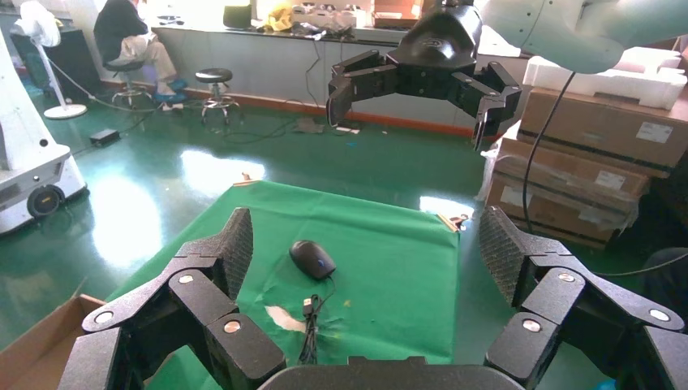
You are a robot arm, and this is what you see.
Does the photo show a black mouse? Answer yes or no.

yes

